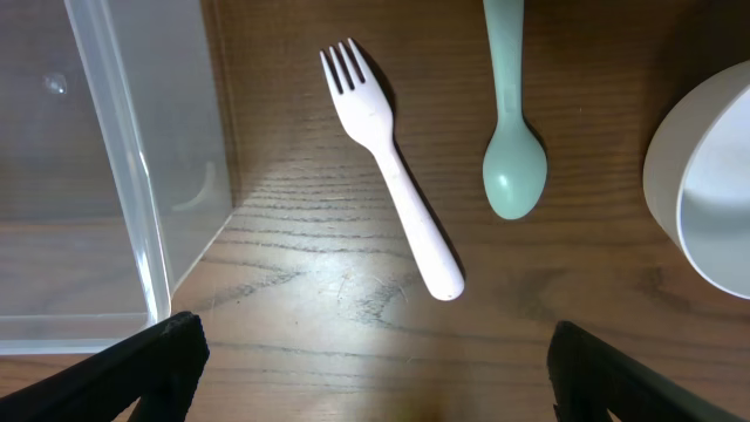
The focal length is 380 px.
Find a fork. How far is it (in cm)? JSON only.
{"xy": [363, 109], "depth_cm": 19.0}
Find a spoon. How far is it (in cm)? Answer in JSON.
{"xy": [513, 168], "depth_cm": 19.9}
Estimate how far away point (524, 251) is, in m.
0.226
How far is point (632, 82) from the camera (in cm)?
19.1
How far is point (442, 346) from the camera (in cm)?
25.2
